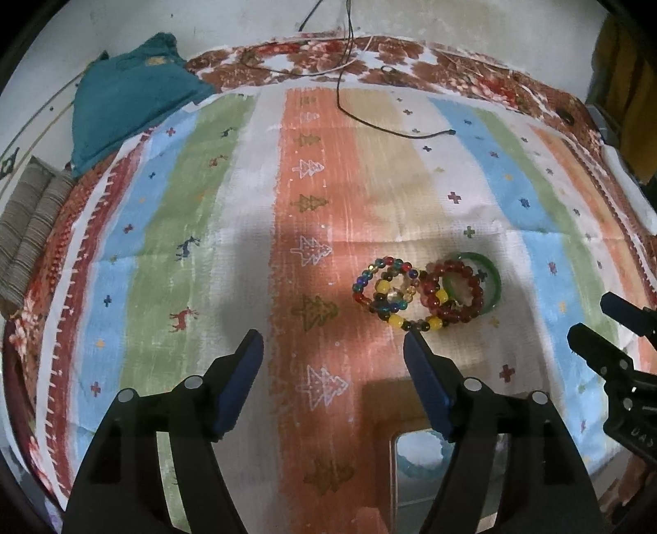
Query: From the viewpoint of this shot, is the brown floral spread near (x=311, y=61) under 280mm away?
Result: No
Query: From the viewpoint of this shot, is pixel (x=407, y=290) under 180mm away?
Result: No
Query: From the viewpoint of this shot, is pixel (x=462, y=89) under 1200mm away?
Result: Yes
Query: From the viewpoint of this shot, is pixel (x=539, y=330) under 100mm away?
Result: No
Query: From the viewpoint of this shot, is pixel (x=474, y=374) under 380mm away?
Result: Yes
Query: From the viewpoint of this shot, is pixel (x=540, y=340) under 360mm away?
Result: Yes
